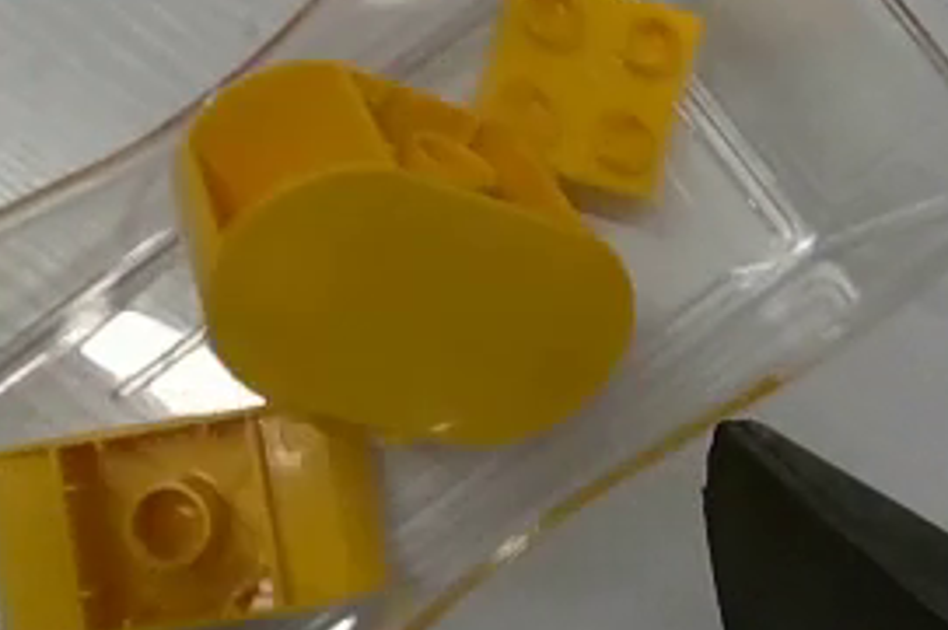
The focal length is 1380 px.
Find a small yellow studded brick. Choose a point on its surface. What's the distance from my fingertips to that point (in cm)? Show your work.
Where the fingertips would meet: pixel (305, 450), depth ≈ 14.9 cm
Small yellow studded brick: pixel (589, 71), depth ≈ 21.7 cm
Ahead = object depth − fingertip depth = 21.7 − 14.9 = 6.8 cm
Right of the fingertips ≈ 4.2 cm
Down from the fingertips ≈ -5.1 cm
Total distance = √(ahead² + right² + down²) = √(6.8² + 4.2² + (-5.1)²) = 9.5 cm
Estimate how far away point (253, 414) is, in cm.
20.9
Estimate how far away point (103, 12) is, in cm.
23.9
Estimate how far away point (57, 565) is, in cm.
20.6
